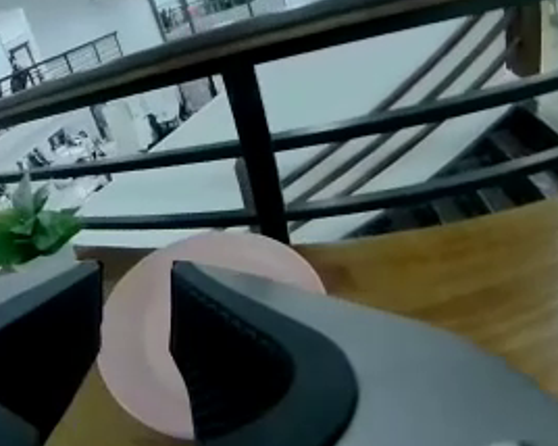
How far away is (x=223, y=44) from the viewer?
453 mm

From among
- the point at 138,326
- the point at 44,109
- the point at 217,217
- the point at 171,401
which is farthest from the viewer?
the point at 217,217

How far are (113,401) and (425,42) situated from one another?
2.175 m

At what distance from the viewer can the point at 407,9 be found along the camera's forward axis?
1.417 ft

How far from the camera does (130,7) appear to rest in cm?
535.0

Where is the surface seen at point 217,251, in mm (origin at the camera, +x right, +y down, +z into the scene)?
(-80, 39, 439)

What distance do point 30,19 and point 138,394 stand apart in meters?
6.531

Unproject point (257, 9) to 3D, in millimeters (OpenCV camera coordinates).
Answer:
(-160, -4403, 5824)

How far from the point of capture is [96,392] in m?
0.333

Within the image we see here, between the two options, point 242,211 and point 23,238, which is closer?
point 23,238

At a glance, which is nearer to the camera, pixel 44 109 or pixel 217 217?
pixel 44 109

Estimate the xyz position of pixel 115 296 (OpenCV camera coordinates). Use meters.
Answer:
(-0.192, 0.103, 0.373)

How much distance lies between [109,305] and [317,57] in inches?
74.82

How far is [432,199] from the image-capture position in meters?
0.693

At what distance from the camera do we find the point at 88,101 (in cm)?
51.0

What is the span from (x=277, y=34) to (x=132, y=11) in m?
7.332

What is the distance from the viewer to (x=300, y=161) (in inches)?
88.02

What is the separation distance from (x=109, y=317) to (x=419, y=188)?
2.032ft

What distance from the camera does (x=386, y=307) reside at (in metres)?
0.392

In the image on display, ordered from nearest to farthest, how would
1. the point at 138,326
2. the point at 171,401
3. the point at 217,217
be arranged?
the point at 171,401 < the point at 138,326 < the point at 217,217

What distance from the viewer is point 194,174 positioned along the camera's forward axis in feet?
7.553

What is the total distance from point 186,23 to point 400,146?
605.1cm

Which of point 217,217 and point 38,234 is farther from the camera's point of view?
point 217,217
